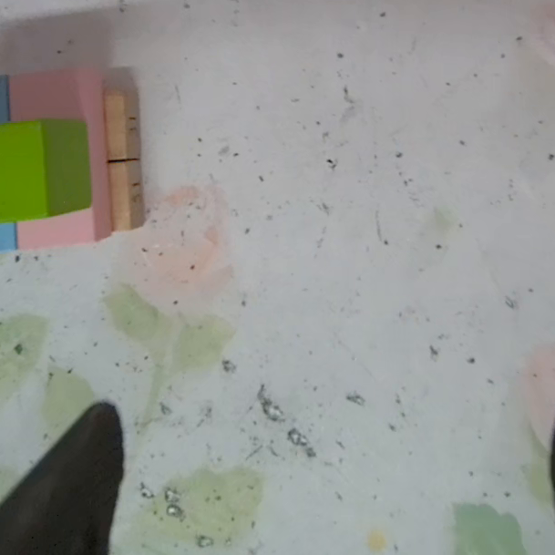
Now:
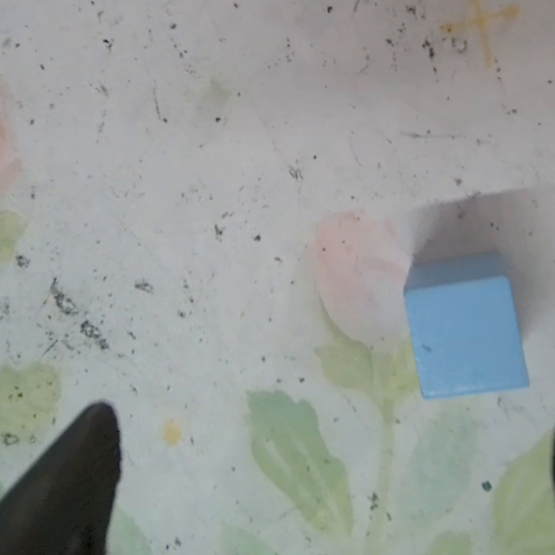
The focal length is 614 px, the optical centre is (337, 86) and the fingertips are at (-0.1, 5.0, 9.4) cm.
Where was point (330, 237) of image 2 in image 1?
[541, 364]
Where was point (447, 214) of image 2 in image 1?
out of view
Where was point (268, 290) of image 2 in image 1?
[479, 409]
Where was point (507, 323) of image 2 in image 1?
out of view
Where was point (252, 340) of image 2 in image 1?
[461, 455]
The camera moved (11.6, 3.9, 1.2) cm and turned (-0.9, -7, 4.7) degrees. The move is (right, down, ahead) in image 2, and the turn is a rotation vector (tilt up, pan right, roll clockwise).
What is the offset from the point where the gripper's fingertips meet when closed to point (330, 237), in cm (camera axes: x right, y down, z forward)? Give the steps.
Match in image 1: (541, 364)
Lens distortion: small
Without the rotation = (541, 364) rotated by (0.9, 7, -4.7) degrees = (650, 345)
Disparity in x = 650 - 330 = 320 px
Pixels from centre = 650 - 337 = 313 px
Depth = (focal length × move right - pixels from centre × move ahead) / disparity = (614 × 11.6 - 313 × 1.2) / 320 = (7122.4 - 375.6) / 320 = 6746.8 / 320 = 21.1 cm
Right of the camera ≈ -0.3 cm
Down from the camera ≈ 4.8 cm
From the fingertips = (right, down, depth) - fingertips = (-0.3, 4.8, 21.1) - (-0.1, 5.0, 9.4) = (-0.2, -0.2, 11.7) cm
Between the fingers? no
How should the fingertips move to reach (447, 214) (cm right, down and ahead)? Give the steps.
Match in image 1: out of view, so can't triangulate
Estimated depth ≈ 20.3 cm
Right of the camera ≈ 3.6 cm
Down from the camera ≈ 3.9 cm
From the fingertips = (right, down, depth) - fingertips = (3.6, 3.9, 20.3) - (-0.1, 5.0, 9.4) = (3.7, -1.1, 10.9) cm
Between the fingers? no
